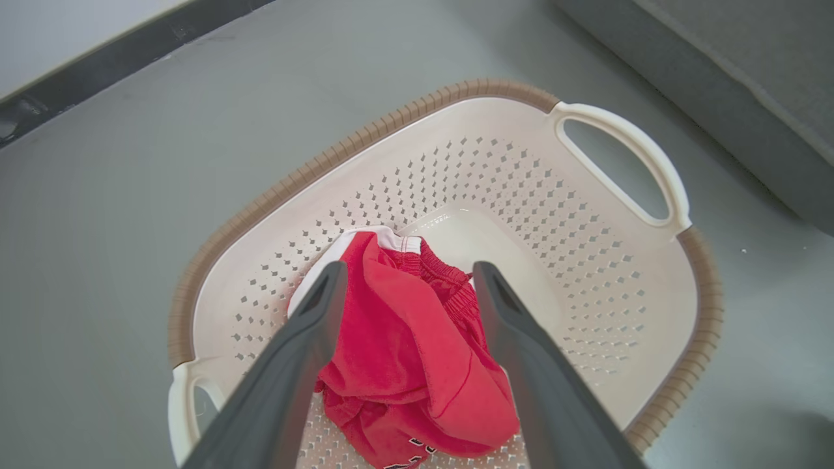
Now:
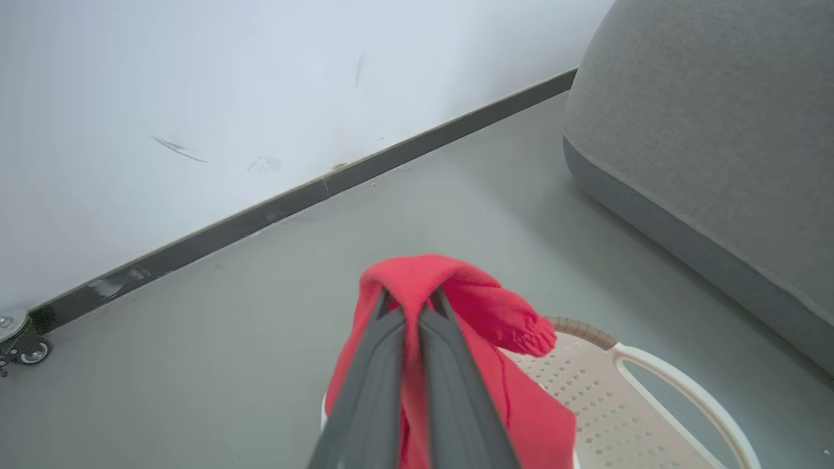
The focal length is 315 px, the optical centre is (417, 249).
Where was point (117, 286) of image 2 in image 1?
[11, 124]
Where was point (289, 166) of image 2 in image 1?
out of view
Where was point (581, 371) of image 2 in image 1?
[520, 152]
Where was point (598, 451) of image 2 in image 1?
[533, 243]
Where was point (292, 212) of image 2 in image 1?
[207, 29]
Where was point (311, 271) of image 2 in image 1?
[237, 96]
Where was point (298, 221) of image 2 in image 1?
[215, 40]
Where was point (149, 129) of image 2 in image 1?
out of view
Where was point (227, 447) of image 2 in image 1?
[167, 270]
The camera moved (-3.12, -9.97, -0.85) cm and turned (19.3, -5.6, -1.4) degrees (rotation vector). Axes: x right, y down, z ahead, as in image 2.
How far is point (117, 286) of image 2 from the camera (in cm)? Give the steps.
Same point in image 1: (11, 124)
Lens distortion: too large to triangulate
Depth ≈ 49.0 cm
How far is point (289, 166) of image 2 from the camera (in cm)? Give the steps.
Same point in image 1: out of view, so can't triangulate
Depth ≈ 52.7 cm
